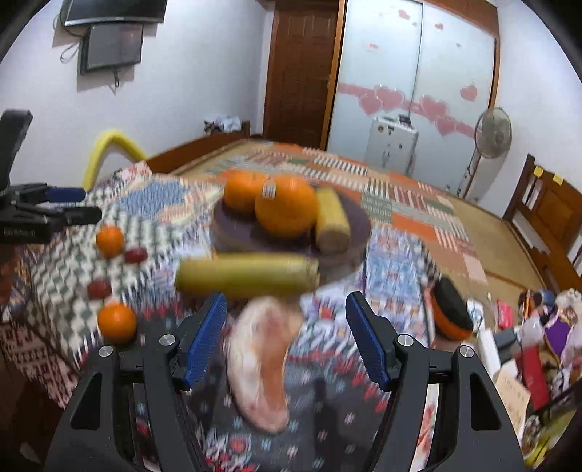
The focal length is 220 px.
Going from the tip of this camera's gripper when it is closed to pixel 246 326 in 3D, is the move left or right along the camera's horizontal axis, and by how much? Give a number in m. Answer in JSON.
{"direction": "left", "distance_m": 0.026}

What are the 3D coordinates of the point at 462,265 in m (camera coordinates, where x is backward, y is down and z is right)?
(-0.556, 0.076, 0.572)

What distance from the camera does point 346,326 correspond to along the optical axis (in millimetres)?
176

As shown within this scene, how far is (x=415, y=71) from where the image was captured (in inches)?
49.88

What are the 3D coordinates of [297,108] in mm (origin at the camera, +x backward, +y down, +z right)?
(-2388, -1610, 158)

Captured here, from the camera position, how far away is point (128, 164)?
1.148m

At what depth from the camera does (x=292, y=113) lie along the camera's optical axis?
244.3cm

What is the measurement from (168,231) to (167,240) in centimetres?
2.1

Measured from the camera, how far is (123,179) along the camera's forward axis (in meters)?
0.596

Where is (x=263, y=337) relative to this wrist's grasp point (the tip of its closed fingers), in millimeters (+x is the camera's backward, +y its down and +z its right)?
(-11, 27, -15)

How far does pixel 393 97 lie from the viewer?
150.1cm

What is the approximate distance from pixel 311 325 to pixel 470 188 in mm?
2165

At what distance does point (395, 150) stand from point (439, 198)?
662mm

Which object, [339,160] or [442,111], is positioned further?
[442,111]

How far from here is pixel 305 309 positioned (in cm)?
18.9

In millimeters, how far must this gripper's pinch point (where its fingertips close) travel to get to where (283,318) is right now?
39

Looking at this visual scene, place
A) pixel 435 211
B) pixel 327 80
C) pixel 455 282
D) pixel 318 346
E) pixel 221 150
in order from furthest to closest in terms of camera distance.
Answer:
pixel 327 80, pixel 221 150, pixel 435 211, pixel 455 282, pixel 318 346

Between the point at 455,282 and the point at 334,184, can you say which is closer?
the point at 455,282

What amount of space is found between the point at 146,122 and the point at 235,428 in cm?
165.4

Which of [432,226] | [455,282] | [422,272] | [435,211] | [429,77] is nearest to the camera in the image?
[422,272]

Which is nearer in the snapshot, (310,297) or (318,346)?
(318,346)

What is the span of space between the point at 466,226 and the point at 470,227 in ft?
0.096

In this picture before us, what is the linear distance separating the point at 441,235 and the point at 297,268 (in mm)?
773

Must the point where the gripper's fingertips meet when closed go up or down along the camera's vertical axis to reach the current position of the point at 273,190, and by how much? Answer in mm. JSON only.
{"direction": "up", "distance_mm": 85}

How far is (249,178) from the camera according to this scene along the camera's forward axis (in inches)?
10.29

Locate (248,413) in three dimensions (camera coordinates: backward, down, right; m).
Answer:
(-0.103, 0.102, -0.021)

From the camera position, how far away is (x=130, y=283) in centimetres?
18.3
